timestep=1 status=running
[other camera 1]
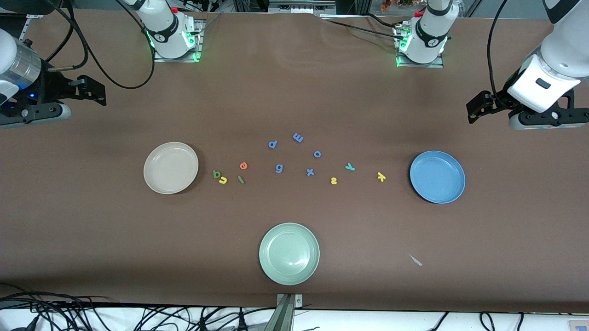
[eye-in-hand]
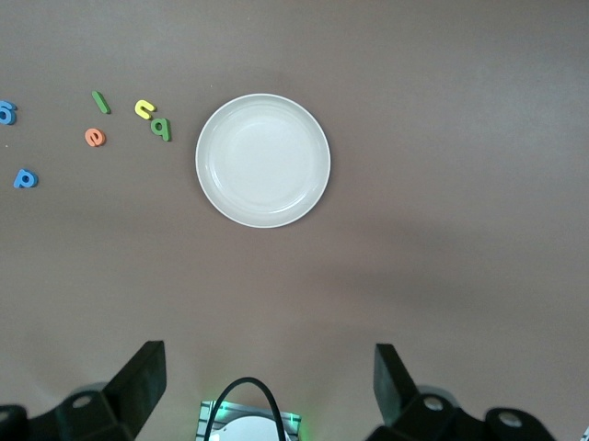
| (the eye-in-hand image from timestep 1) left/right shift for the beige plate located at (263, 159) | 36mm to the left |
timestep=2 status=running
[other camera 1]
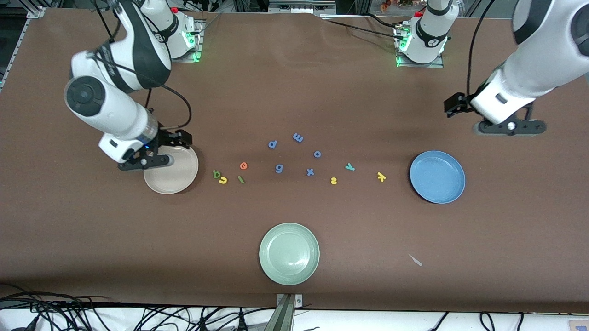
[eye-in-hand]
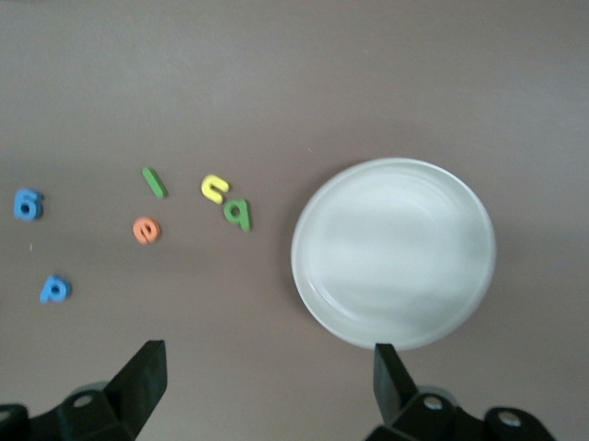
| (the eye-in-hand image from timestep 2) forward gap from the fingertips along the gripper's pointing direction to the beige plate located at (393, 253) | 210mm |
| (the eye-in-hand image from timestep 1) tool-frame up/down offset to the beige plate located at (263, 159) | 110mm up |
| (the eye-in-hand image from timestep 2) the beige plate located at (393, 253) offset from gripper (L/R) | 114mm to the right |
